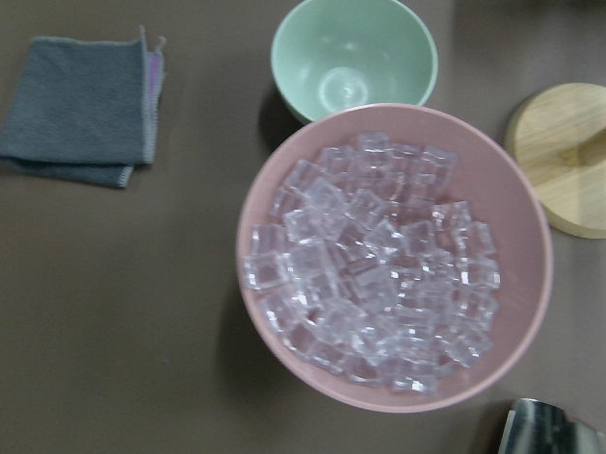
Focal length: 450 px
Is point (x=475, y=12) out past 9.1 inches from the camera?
Yep

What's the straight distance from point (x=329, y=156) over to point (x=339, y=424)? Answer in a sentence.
The vector from point (x=329, y=156) to point (x=339, y=424) has a length of 20.3 centimeters.

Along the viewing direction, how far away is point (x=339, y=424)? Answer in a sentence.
Point (x=339, y=424) appears at a camera distance of 33.9 centimeters.

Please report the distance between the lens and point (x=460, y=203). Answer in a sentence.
Looking through the camera, point (x=460, y=203) is about 33.6 centimeters away.

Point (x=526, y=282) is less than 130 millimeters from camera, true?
Nope

